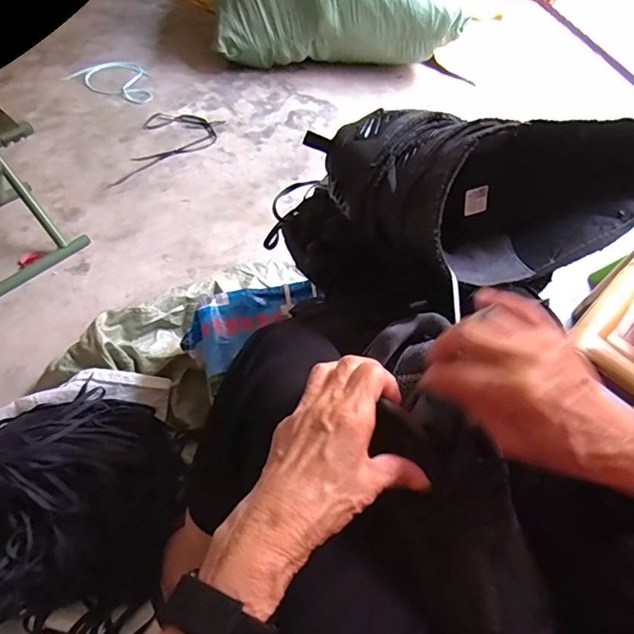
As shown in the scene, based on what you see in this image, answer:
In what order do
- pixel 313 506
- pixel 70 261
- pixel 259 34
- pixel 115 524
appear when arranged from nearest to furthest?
pixel 313 506, pixel 115 524, pixel 70 261, pixel 259 34

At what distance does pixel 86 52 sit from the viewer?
1.51 metres

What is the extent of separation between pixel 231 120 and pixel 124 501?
1091 millimetres

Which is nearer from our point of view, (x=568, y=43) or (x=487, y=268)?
(x=487, y=268)

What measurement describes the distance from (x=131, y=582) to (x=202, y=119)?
3.848 feet

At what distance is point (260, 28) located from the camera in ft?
4.56

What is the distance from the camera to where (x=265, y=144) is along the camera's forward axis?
1.31 meters

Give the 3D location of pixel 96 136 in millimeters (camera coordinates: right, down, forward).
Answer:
(-607, -496, 1283)

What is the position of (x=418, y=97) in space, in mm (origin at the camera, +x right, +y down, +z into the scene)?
(343, -744, 1561)

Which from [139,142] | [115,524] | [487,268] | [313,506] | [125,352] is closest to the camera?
[313,506]

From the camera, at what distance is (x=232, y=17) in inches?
54.09

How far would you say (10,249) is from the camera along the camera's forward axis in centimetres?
103.2

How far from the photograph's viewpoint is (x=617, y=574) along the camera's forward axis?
31.5 centimetres

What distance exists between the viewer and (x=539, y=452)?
285 mm

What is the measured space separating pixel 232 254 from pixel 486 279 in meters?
0.73

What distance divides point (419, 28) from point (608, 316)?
3.636ft

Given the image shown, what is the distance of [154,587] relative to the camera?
62.8cm

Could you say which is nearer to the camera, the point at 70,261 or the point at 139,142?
the point at 70,261

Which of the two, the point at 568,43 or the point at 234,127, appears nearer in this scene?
the point at 234,127

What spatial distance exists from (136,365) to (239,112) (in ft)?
2.97

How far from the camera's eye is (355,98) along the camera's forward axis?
1467 mm

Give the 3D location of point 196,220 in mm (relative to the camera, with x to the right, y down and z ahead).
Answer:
(-288, -229, 1108)

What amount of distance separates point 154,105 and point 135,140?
0.577 ft
